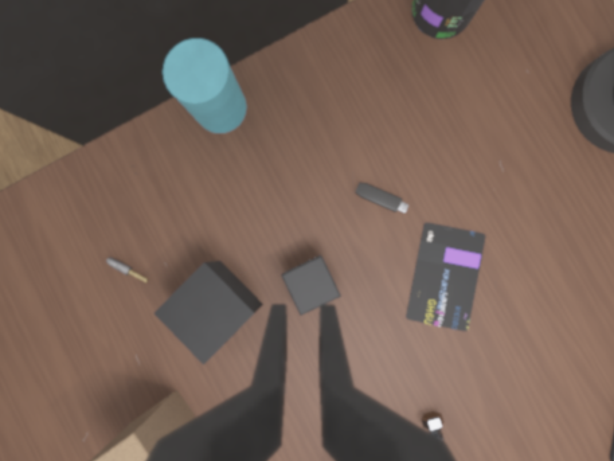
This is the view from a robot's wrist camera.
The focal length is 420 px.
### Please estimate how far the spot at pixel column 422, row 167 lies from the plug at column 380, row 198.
around 5 cm

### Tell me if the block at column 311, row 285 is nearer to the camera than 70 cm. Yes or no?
yes

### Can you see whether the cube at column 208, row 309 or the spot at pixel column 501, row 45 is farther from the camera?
the spot at pixel column 501, row 45

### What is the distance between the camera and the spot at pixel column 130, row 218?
around 37 cm

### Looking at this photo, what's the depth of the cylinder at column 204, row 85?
around 30 cm

